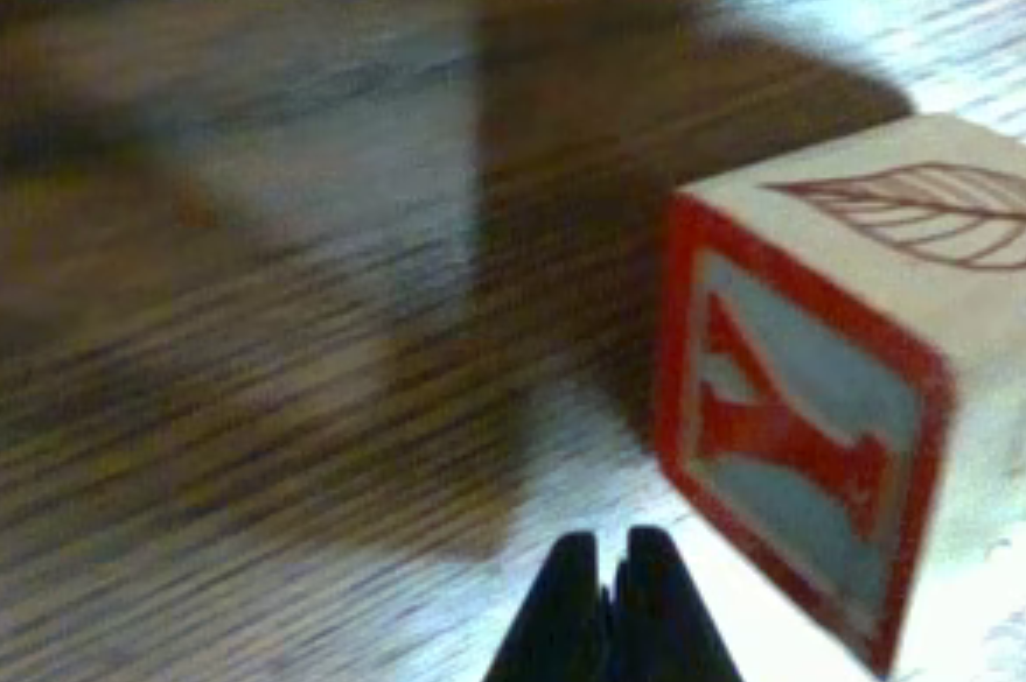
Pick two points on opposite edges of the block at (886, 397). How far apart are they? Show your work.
Physical size ≈ 4.3 cm
Endpoints: (813, 617), (977, 126)
Size in the image = √((977 − 813)² + (617 − 126)²) = 518 px
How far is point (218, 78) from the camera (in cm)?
6.5
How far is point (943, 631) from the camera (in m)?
0.085
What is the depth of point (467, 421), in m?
0.087
